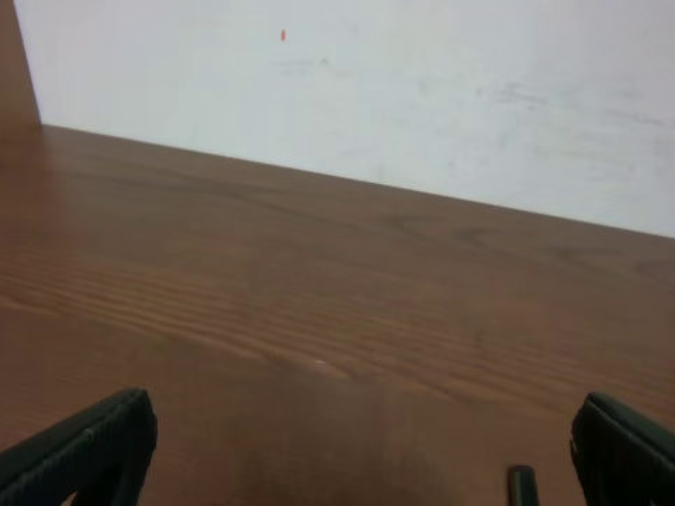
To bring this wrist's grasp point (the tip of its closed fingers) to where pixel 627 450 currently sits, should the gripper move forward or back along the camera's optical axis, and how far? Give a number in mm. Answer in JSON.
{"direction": "back", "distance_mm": 21}

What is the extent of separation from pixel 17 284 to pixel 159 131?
35.9 cm

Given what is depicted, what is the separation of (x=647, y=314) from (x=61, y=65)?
2.639 ft

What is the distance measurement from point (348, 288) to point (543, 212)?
0.34m

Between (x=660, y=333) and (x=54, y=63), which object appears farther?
(x=54, y=63)

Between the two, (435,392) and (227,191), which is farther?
(227,191)

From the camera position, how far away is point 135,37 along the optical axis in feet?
2.03

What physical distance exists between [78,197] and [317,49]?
0.33 metres

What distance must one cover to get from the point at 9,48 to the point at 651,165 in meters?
0.86

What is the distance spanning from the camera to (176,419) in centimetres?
28.8

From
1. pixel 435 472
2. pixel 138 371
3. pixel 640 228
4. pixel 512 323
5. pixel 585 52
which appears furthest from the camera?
pixel 640 228

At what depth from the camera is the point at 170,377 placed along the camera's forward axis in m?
0.32

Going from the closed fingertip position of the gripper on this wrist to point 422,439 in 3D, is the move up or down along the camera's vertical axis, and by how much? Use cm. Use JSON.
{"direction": "down", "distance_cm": 8.5}

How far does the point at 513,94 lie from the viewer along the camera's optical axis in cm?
54.6

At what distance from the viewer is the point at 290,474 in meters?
0.26

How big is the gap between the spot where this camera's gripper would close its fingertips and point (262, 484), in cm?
19.3

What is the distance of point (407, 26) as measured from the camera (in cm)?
53.7

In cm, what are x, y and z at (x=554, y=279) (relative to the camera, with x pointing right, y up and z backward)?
(23.0, -2.8, -47.0)

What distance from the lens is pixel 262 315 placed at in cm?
38.2

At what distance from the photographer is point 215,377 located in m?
0.32

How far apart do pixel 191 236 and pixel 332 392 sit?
246mm

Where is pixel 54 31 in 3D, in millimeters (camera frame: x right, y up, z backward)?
(-387, 304, -641)

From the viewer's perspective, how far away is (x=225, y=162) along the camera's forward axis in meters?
0.66

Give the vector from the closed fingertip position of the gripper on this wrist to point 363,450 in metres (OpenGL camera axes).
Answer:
(0.012, -0.087, -0.184)

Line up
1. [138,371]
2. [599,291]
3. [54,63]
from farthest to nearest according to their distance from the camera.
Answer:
[54,63] → [599,291] → [138,371]

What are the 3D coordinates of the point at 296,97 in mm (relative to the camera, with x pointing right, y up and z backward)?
(-54, 206, -611)
